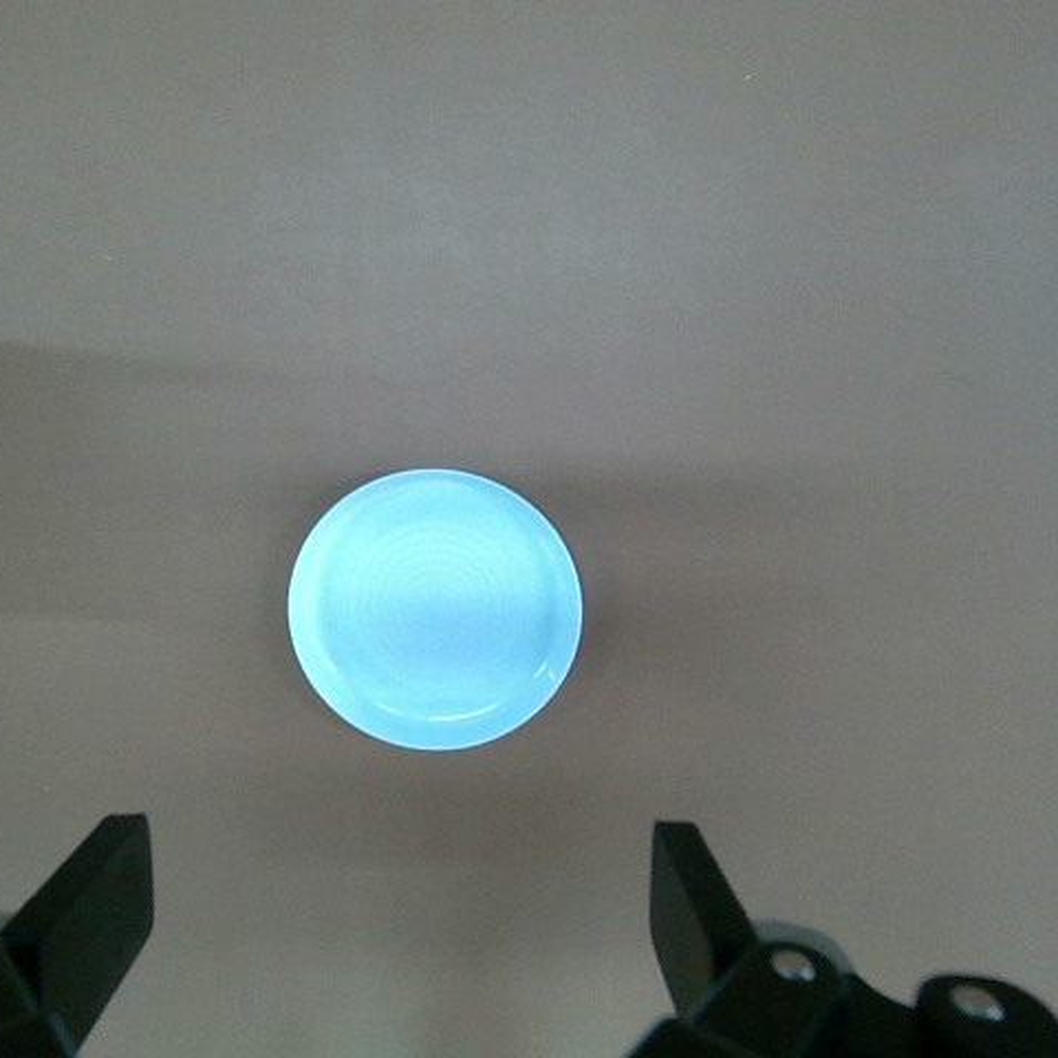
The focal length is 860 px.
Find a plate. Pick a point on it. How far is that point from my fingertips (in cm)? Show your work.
Where the fingertips would meet: at (410, 843), depth ≈ 16.4 cm
Plate: at (433, 585), depth ≈ 55.4 cm
Ahead = object depth - fingertip depth = 55.4 - 16.4 = 39.0 cm
Right of the fingertips ≈ -1.1 cm
Down from the fingertips ≈ -2.6 cm
Total distance = sqrt(ahead^2 + right^2 + down^2) = sqrt(39.0^2 + (-1.1)^2 + (-2.6)^2) = 39.1 cm
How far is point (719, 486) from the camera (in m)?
0.538
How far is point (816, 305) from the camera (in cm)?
51.4
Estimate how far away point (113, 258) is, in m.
0.524
